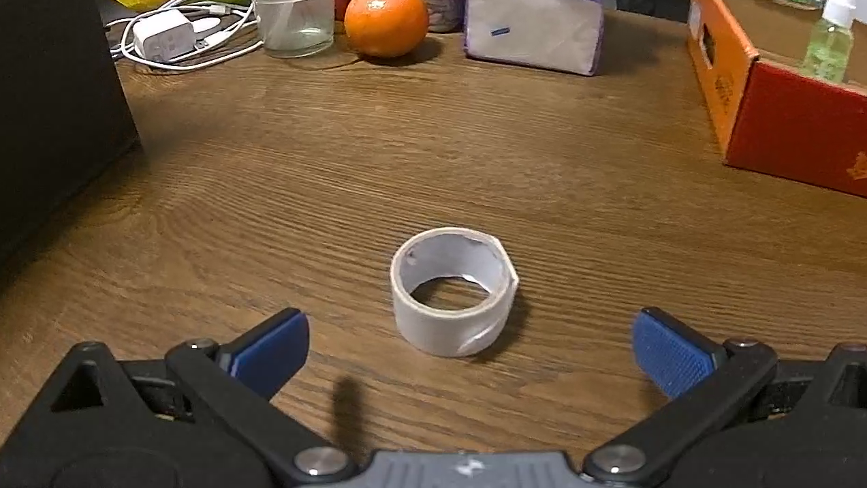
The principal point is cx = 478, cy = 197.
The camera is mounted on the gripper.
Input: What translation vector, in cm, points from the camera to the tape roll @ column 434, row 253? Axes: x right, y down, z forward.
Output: -1.5, 2.7, 20.3
